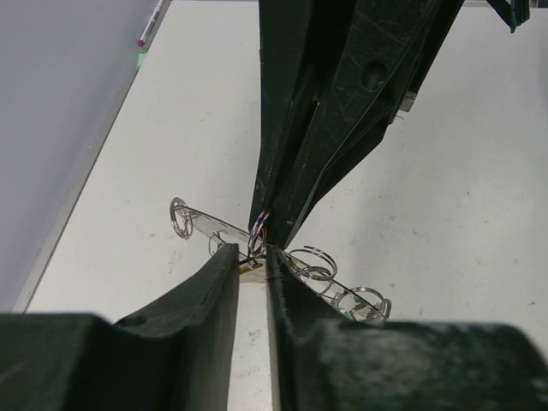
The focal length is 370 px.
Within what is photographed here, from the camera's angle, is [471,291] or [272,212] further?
[471,291]

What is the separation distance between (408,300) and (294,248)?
158mm

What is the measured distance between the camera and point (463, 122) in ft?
1.759

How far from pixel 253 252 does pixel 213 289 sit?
0.203 feet

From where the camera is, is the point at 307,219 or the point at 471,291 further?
the point at 307,219

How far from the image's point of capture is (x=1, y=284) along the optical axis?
0.552 meters

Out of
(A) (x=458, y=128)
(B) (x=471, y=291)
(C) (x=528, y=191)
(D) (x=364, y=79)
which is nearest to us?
(D) (x=364, y=79)

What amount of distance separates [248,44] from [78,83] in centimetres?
30.3

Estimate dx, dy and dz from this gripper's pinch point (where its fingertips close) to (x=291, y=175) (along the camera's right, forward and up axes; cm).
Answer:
(1.6, 0.2, 3.1)

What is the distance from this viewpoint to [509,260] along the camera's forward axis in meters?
0.455

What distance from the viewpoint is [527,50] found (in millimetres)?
564

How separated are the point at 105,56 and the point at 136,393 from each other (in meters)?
0.746

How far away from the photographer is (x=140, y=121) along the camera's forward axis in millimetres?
648

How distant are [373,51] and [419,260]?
40.7 cm

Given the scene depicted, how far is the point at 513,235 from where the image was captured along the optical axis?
0.465m

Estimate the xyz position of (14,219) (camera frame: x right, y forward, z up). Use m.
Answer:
(-0.396, 0.550, -0.022)

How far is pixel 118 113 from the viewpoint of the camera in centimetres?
66.5

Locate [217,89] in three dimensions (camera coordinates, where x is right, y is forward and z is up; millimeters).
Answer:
(-99, 643, 201)

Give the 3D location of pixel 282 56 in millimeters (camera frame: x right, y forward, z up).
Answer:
(3, 129, 52)

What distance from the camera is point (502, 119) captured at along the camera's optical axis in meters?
0.528

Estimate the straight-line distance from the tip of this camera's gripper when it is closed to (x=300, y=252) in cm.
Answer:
36.2

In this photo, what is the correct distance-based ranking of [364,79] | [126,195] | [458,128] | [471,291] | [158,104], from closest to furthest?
[364,79] < [471,291] < [458,128] < [126,195] < [158,104]

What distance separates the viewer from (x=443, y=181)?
50.8 centimetres

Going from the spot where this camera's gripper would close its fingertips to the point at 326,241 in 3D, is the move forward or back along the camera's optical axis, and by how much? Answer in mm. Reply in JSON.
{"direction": "forward", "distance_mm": 357}

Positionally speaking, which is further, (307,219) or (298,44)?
(307,219)

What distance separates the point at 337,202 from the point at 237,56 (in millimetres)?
336

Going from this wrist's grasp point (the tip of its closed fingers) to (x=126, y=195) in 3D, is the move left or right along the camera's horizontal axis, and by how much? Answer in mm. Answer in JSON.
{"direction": "left", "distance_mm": 230}
